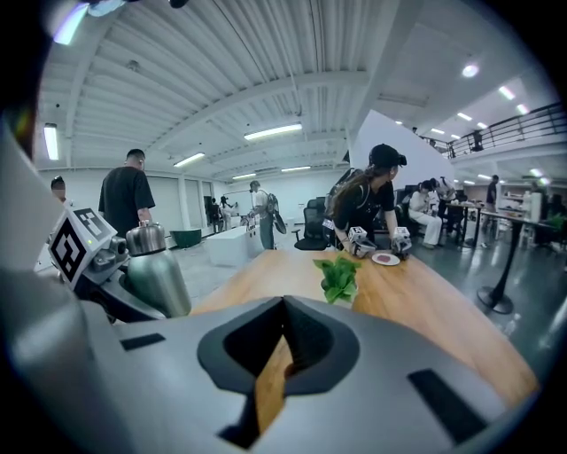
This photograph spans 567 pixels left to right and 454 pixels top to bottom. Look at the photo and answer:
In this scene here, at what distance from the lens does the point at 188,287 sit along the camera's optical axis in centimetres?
195.6

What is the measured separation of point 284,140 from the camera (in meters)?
3.45

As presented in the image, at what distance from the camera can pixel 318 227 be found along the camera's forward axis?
7.912 feet

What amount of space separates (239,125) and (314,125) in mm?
1778

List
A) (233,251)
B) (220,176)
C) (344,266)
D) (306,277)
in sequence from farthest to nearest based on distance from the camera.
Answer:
(220,176)
(233,251)
(306,277)
(344,266)

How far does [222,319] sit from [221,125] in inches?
136.25

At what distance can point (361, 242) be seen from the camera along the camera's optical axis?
70.2 cm

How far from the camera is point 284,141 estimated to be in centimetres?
345.5

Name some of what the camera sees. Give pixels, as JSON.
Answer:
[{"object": "plate", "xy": [385, 260]}]

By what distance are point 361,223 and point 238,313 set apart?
970mm

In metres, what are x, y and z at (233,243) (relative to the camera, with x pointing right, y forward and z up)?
(-1.074, 2.709, -0.346)

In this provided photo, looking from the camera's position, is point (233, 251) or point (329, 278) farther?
point (233, 251)

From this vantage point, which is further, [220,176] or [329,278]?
[220,176]

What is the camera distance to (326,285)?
348mm

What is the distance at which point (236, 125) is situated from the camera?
245.6cm

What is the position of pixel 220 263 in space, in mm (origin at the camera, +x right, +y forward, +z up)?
(-1487, 2871, -853)

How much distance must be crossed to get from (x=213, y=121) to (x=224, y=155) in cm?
175.0

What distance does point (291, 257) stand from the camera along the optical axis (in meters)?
0.85
